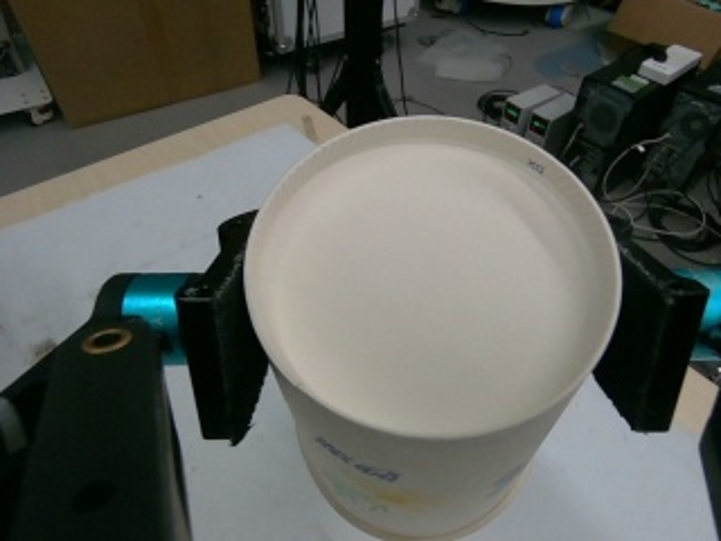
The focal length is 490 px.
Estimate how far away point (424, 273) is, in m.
0.085
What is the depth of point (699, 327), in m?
0.078
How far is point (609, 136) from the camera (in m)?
1.367
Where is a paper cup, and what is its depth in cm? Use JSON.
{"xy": [431, 264], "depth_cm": 8.6}
